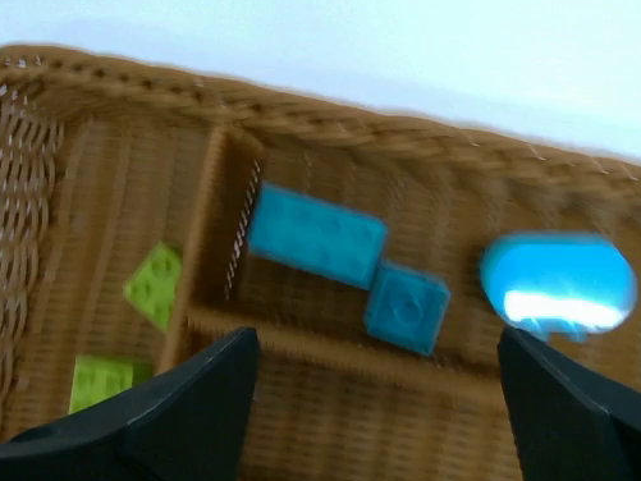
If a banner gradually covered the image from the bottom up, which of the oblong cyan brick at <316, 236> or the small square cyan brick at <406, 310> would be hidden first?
the small square cyan brick
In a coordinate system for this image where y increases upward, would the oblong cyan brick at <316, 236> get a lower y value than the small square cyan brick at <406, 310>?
no
